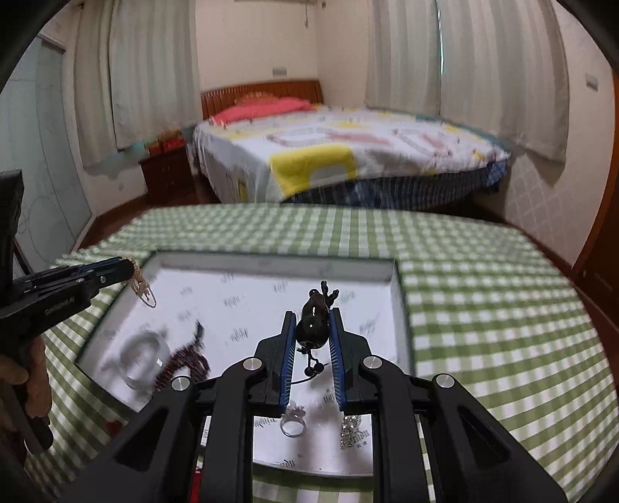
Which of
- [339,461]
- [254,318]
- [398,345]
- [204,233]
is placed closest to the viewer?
[339,461]

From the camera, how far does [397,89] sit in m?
1.397

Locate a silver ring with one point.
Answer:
(293, 424)

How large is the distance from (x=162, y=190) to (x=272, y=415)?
2278 mm

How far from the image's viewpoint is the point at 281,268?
27.7 cm

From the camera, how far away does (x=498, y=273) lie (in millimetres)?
261

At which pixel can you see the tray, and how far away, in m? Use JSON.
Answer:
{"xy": [399, 310], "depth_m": 0.211}

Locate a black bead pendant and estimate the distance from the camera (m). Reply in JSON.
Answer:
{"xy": [314, 327], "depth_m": 0.114}

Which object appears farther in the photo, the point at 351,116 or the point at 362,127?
the point at 351,116

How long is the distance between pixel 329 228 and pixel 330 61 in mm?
2634

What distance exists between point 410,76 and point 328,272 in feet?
5.877

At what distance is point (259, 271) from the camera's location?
0.284m

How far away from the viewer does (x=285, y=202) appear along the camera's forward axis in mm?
490

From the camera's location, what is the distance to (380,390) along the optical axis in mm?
64

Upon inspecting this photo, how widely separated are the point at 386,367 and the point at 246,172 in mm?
624

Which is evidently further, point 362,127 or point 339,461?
point 362,127

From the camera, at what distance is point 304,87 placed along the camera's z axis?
2.195 m

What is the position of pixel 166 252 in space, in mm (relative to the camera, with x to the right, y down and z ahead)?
(-210, -10, 295)

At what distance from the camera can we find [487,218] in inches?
50.97

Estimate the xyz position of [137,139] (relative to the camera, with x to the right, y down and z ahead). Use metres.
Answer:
(-1.629, -1.117, 1.547)

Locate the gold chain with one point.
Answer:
(144,290)
